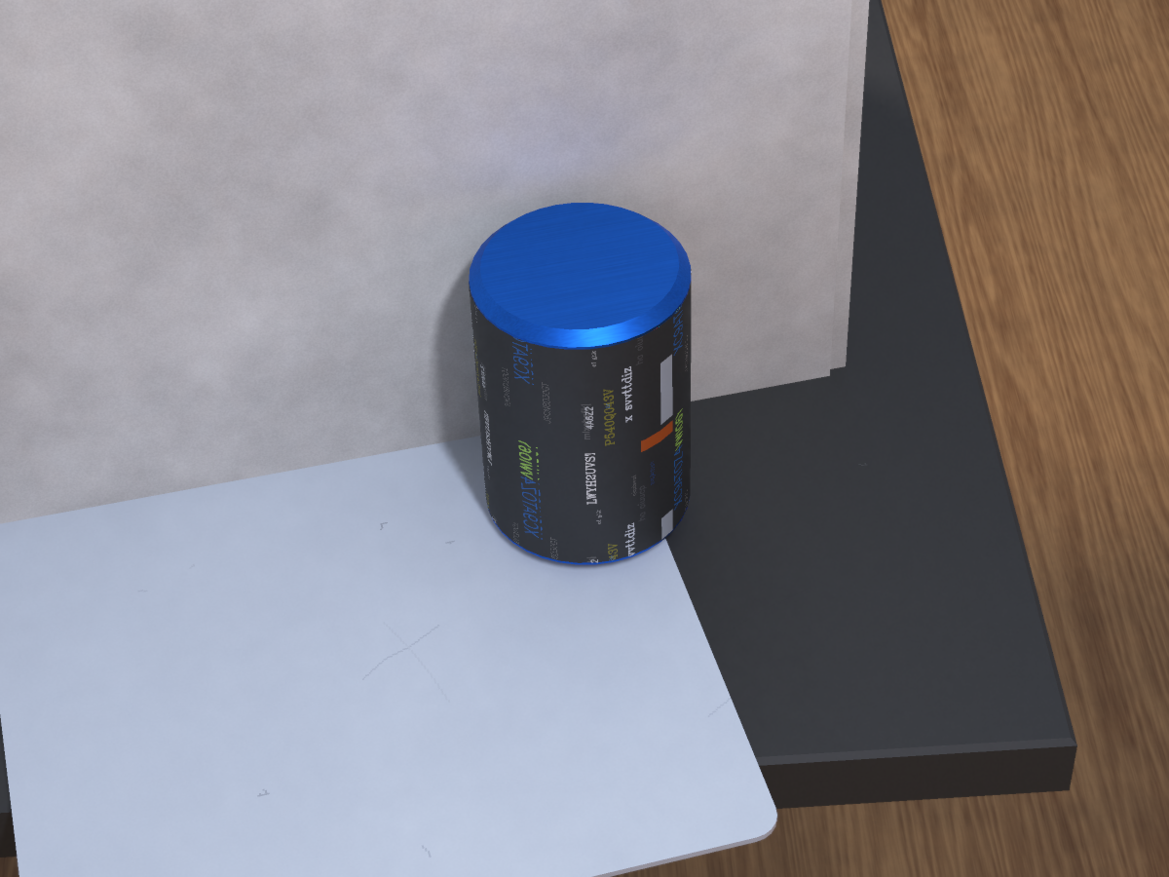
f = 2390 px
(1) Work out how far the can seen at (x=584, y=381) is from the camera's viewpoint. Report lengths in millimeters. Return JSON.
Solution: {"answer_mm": 777}
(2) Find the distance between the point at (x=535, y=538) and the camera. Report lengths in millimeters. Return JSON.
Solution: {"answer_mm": 835}
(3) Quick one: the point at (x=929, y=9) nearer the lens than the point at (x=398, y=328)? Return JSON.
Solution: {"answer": false}
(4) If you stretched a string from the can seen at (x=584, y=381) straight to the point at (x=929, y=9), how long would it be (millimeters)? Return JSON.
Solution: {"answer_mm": 1908}
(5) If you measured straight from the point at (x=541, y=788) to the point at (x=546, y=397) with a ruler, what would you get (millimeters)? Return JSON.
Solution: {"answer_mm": 128}
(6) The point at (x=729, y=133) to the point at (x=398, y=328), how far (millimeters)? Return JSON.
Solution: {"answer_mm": 136}
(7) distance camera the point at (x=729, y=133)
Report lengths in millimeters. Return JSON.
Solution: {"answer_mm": 823}
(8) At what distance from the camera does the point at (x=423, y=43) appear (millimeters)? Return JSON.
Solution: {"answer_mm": 769}
